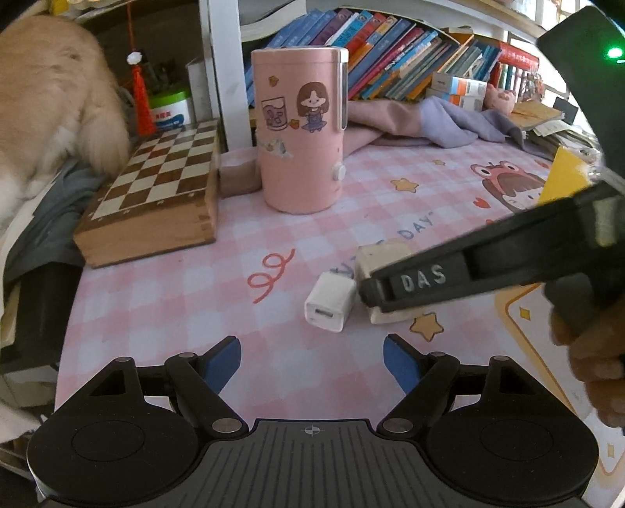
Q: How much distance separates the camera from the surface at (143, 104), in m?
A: 0.340 m.
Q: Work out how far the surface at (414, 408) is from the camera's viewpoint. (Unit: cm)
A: 6.6 cm.
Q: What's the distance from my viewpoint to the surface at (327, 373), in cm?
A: 17.8 cm.
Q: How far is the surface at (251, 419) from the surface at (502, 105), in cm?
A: 73.2 cm.
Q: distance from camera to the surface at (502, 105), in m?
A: 0.484 m.
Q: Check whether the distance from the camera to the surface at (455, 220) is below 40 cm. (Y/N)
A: Y.
